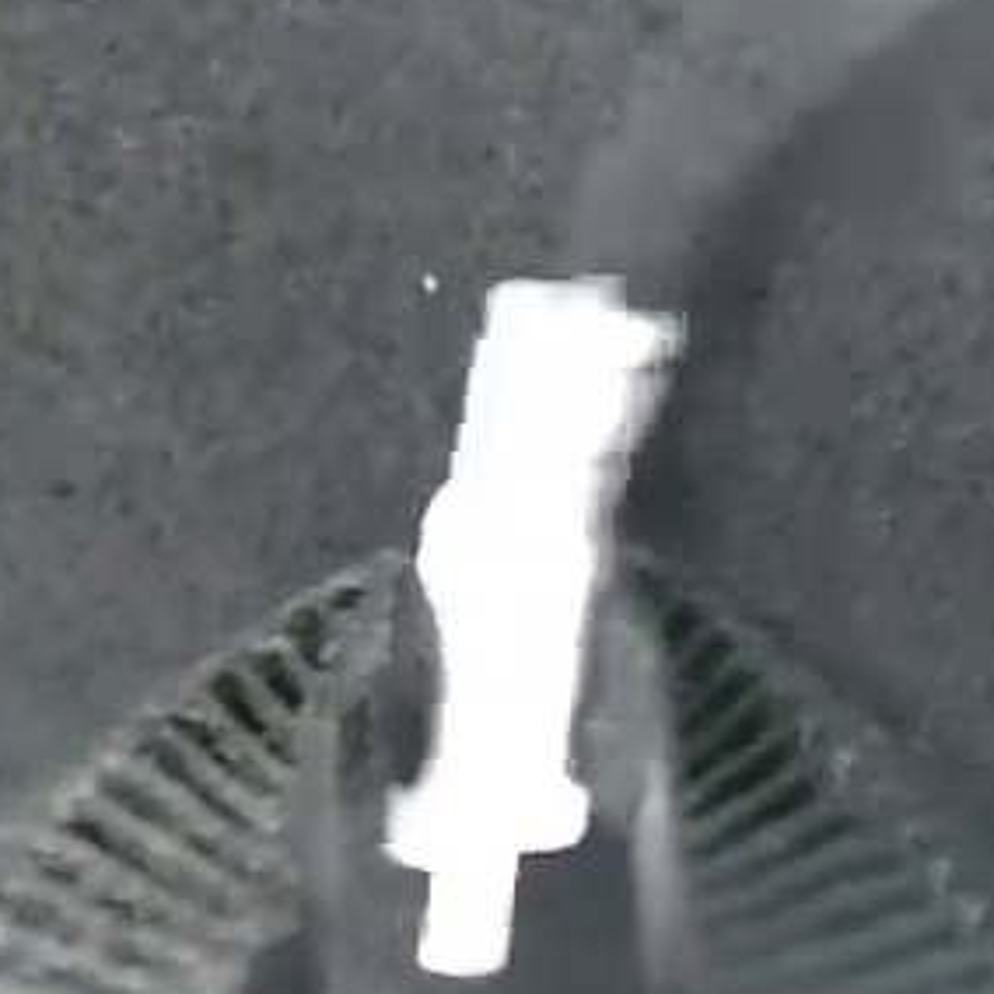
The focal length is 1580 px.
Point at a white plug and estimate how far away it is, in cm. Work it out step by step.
Pixel: (540, 446)
Opposite edges: (446, 976), (580, 278)
Size in pixels = √((580 - 446)² + (976 - 278)²) = 711 px
Physical size ≈ 5.3 cm
Depth = focal length × physical size / size in pixels = 1580 × 5.3 / 711 = 11.8 cm
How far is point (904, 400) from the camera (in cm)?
11.9
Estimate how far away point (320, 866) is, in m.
0.098
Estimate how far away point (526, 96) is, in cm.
11.9
